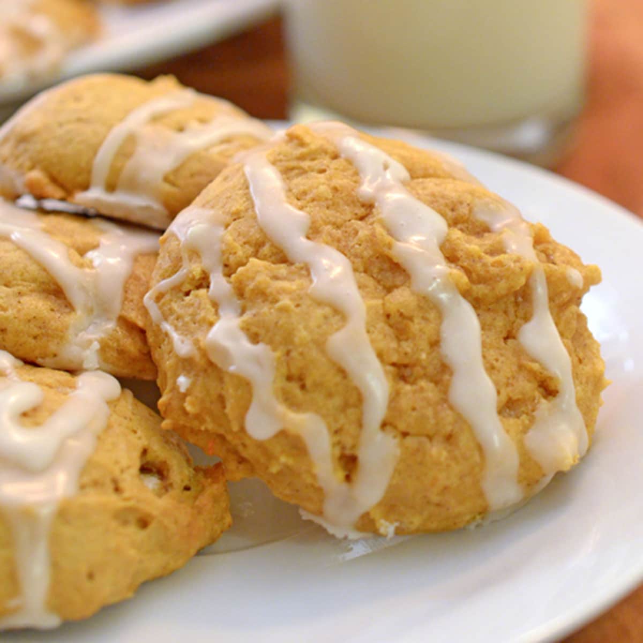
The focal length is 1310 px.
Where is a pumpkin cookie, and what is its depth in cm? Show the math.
Pixel: (374, 335)
Edge pixels: (162, 241), (592, 428)
Apparent span = √((592 − 162)² + (428 − 241)²) = 469 px
Actual span ≈ 6.6 cm
Depth = focal length × actual span / apparent span = 1310 × 6.6 / 469 = 18.4 cm
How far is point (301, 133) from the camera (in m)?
0.20
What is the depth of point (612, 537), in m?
0.18
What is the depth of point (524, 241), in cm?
19.3
